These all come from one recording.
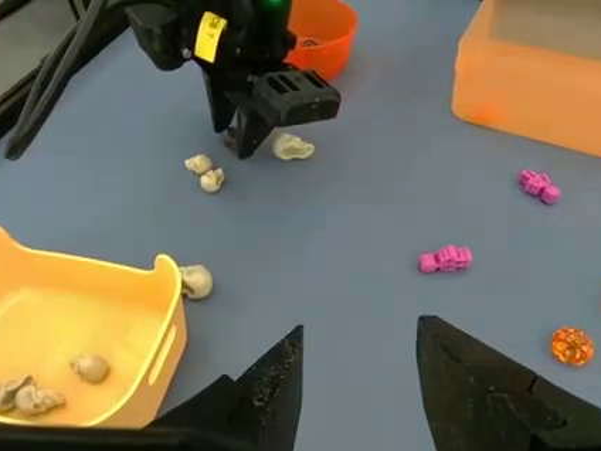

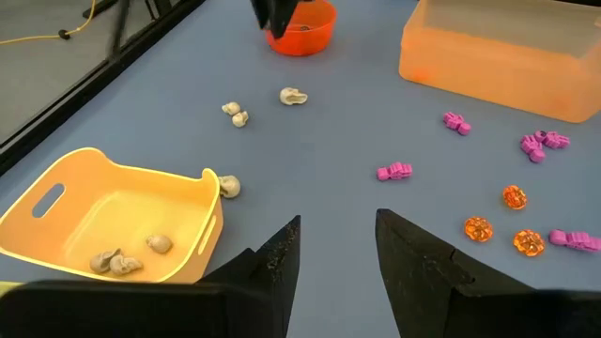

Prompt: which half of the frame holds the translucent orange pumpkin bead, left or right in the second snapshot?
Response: right

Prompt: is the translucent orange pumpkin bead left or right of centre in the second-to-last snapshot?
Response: right

